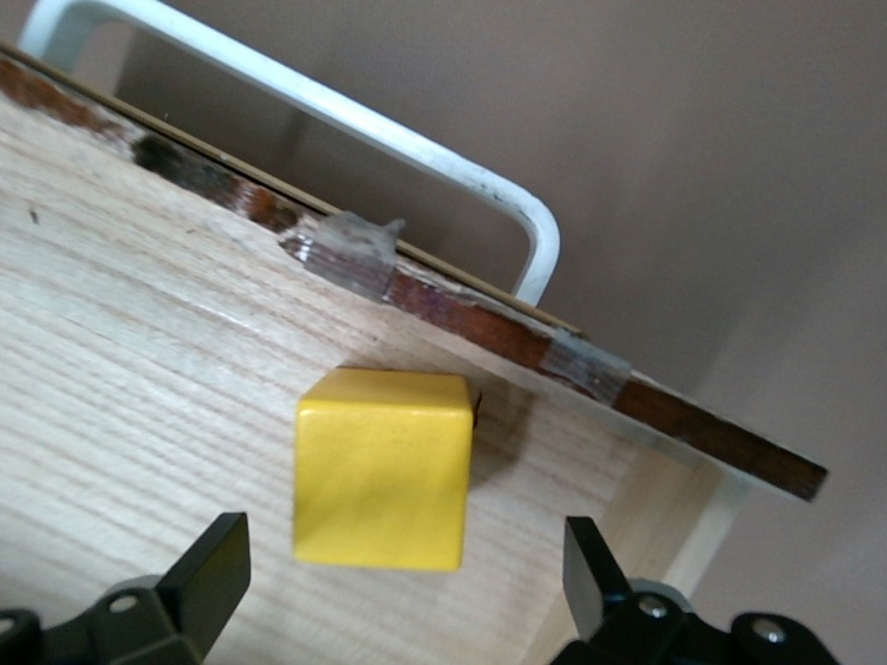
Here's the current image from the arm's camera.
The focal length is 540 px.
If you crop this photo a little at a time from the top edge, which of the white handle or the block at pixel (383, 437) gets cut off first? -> The white handle.
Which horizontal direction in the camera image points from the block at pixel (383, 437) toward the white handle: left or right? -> Left.
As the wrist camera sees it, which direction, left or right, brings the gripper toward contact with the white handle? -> Left.
